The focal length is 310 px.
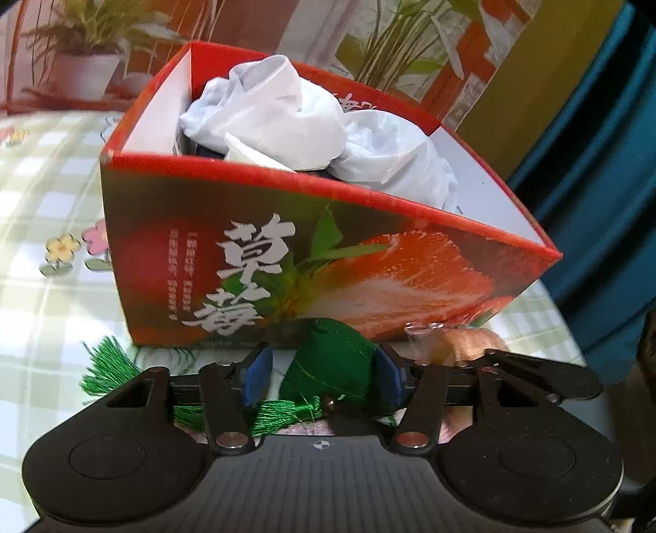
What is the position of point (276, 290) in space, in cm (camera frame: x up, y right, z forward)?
(-0.7, -1.7, 12.9)

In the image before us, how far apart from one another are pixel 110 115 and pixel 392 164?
35.3cm

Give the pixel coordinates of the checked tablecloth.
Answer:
[49, 328]

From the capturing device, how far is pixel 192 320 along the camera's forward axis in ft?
0.441

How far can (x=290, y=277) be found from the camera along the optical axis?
12.3 cm

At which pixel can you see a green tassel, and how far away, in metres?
[107, 365], 0.121 metres

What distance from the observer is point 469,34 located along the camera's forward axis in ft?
1.281

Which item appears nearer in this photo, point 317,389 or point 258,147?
point 317,389

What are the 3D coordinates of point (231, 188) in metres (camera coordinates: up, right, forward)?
(0.024, -0.025, 0.083)

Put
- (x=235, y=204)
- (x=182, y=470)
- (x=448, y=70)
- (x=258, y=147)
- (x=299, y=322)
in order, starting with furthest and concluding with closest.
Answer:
(x=448, y=70) > (x=258, y=147) > (x=299, y=322) > (x=235, y=204) > (x=182, y=470)

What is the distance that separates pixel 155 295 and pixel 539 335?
39.4 cm

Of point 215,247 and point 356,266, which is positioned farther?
point 356,266

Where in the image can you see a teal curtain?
(595, 164)

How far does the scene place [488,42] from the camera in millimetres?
399

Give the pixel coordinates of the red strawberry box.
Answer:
(369, 279)

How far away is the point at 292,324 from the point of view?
15.1 centimetres

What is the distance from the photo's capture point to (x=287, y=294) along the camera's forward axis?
13.3 centimetres

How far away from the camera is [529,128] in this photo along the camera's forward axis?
0.603m

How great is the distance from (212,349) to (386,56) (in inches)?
21.04

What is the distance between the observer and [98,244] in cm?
16.5

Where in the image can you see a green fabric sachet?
[328, 361]

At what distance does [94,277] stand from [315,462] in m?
0.168
